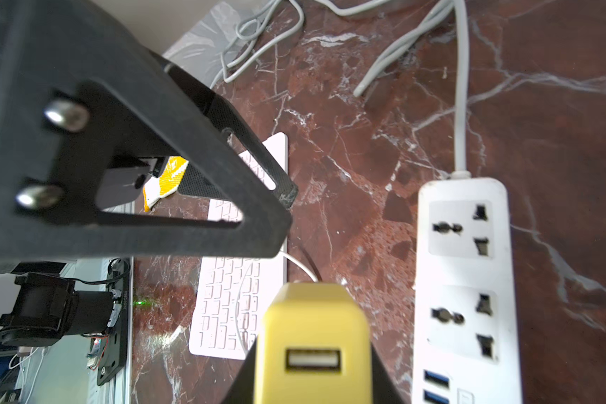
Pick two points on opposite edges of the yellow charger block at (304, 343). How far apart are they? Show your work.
True size ≈ 2.6 cm
Endpoints: (257, 343), (370, 343)
Size in pixels = 370 − 257 = 113 px
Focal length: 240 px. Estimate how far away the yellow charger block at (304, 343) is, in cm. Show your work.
Depth = focal length × true size ÷ size in pixels = 240 × 2.6 ÷ 113 = 5.5 cm
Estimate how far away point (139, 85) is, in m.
0.060
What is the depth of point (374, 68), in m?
0.258
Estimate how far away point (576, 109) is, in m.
0.159
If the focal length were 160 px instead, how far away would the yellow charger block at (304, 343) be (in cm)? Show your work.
Depth = focal length × true size ÷ size in pixels = 160 × 2.6 ÷ 113 = 3.7 cm
